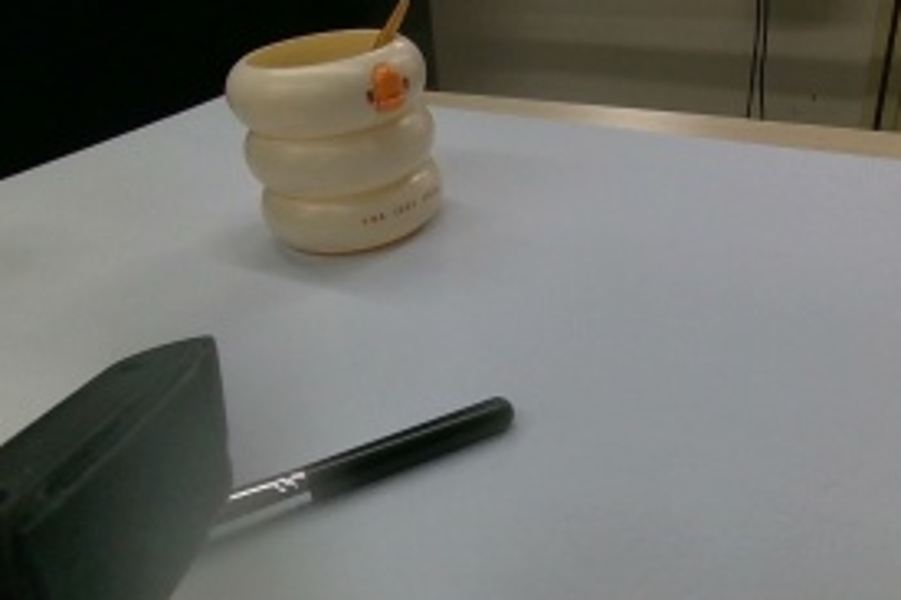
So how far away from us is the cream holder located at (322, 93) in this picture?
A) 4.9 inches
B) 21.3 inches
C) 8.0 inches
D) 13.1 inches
D

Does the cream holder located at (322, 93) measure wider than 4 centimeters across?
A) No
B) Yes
B

